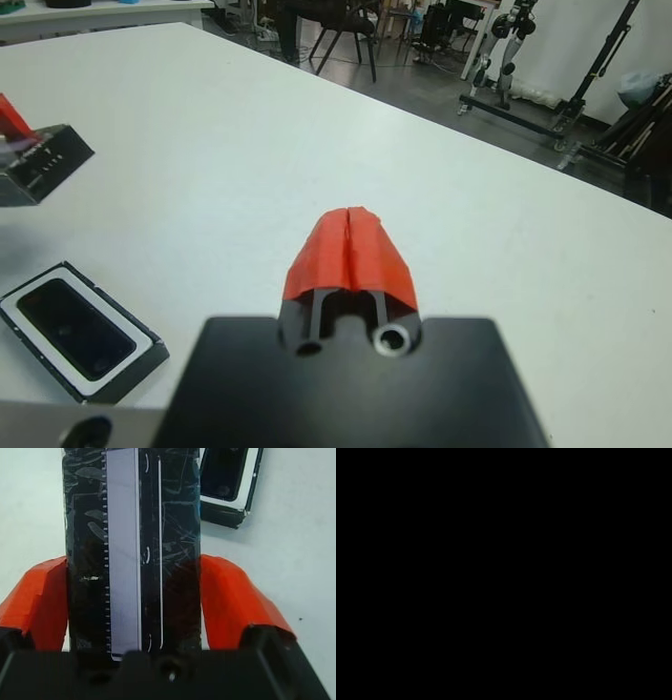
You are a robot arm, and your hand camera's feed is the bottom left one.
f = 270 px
Along the viewing direction, how far away is the pale grey strip located at (124, 549) in cm?

10.7 centimetres.

Along the viewing direction, how far away is the spot at pixel (256, 613) in cm?

8.5 centimetres.

Along the viewing direction, how far away is the spot at pixel (136, 457) in cm?

10.8 centimetres.

